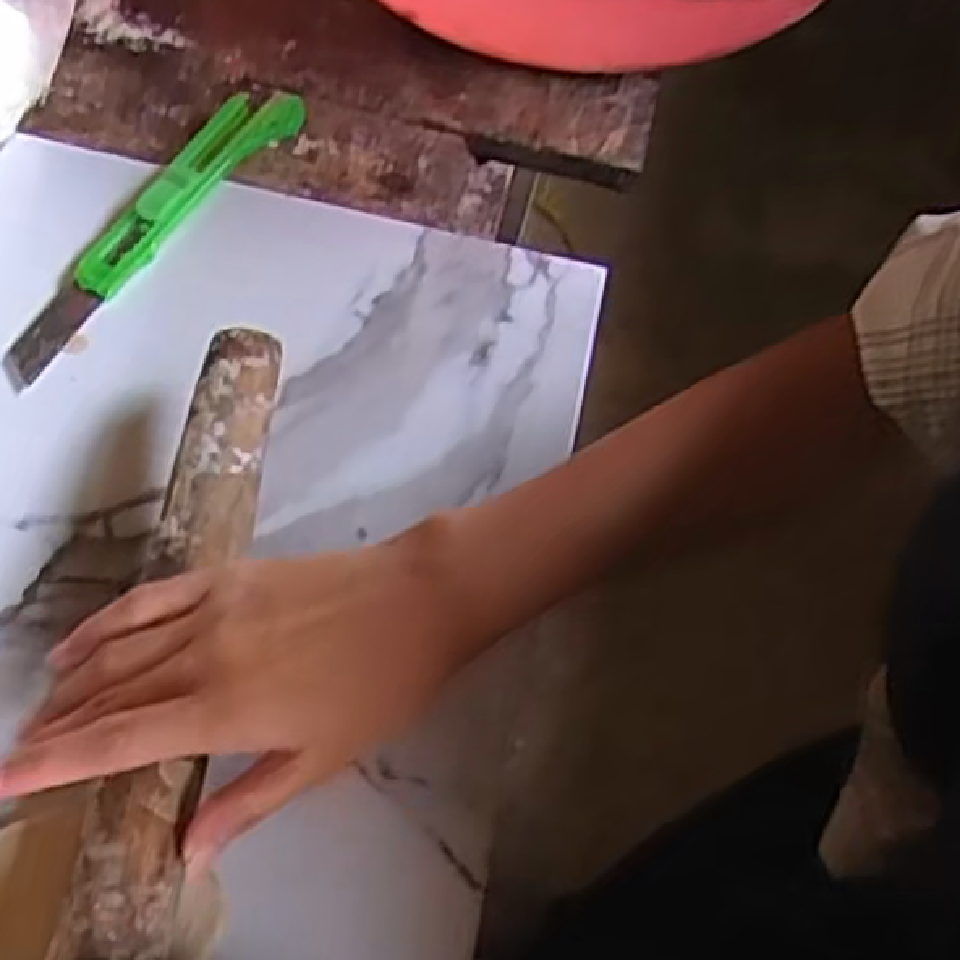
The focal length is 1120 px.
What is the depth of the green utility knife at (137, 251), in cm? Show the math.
Opposite edges: (4, 370), (298, 95)
Real size parallel to the image plane: about 18.5 cm
Size in pixels = sqrt((298 - 4)^2 + (370 - 95)^2) = 403 px
Depth = focal length * real size / size in pixels = 1120 * 18.5 / 403 = 51.4 cm
